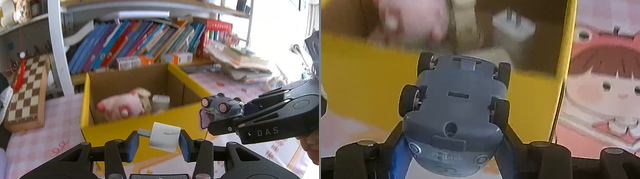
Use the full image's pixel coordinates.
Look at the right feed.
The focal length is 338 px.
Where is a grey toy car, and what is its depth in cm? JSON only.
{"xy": [456, 105], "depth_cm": 11.5}
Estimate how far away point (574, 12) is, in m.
0.235
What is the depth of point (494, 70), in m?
0.131
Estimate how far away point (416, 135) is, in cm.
11.1
